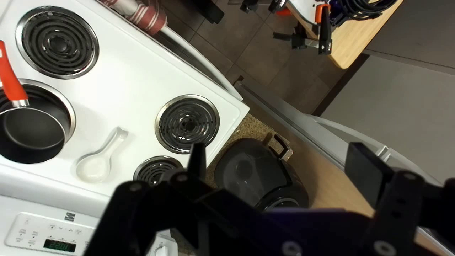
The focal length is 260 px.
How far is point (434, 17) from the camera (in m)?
1.860
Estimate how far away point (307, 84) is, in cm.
232.1
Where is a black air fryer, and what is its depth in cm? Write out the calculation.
Pixel: (255, 173)
Endpoints: (215, 180), (294, 170)
Apparent span = sqrt((294 - 215)**2 + (180 - 170)**2) = 80 px
Actual span ~ 32.5 cm
Depth = focal length * actual span / apparent span = 260 * 32.5 / 80 = 105.6 cm
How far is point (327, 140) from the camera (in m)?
1.131
